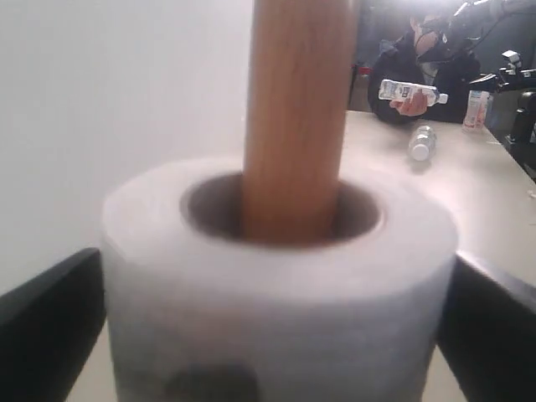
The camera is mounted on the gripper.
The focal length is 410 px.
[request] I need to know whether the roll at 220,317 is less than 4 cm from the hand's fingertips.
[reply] no
